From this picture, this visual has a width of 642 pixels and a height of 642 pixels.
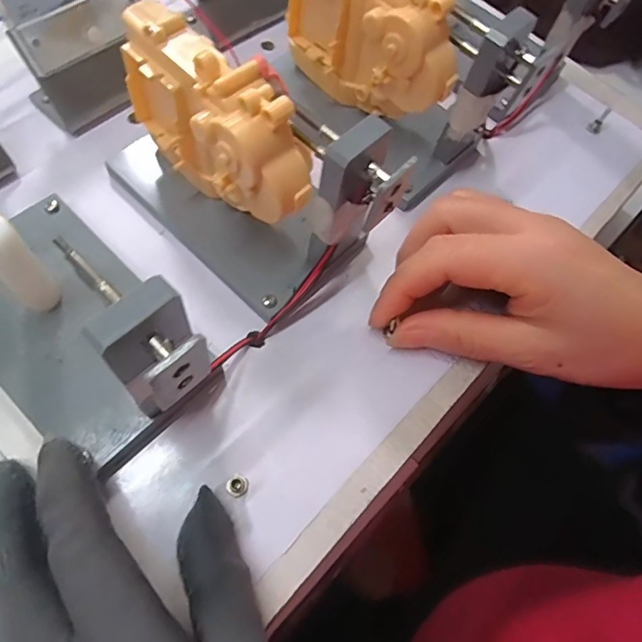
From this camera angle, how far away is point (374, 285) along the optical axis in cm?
24.8

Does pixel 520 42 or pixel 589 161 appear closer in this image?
pixel 520 42

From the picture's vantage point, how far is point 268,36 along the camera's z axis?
31.3 centimetres

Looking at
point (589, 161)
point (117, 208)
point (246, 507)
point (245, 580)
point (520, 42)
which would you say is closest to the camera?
point (245, 580)

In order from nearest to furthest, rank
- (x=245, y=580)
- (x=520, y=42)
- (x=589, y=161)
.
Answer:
(x=245, y=580)
(x=520, y=42)
(x=589, y=161)

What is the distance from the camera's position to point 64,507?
16.5cm

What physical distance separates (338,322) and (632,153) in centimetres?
22.6

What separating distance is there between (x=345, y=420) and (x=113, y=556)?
102 millimetres

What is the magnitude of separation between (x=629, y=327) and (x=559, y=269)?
0.124ft

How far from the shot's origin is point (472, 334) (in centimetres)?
21.9

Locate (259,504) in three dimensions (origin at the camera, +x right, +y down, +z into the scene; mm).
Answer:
(-25, 74, 200)

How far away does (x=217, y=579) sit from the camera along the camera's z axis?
17.0cm

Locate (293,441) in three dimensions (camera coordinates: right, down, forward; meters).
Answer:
(-0.012, 0.051, 0.213)

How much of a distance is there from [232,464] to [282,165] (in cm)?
12.2

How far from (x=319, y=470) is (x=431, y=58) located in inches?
7.44

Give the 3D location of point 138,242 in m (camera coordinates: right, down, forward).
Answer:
(-0.089, -0.038, 0.243)

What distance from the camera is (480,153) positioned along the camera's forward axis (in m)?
0.30

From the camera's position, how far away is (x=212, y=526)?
18.1cm

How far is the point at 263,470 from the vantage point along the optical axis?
0.21 metres

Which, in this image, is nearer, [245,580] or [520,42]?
[245,580]

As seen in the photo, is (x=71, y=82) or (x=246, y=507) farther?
(x=71, y=82)

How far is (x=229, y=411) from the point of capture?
21.4 cm

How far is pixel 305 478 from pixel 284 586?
0.04 m
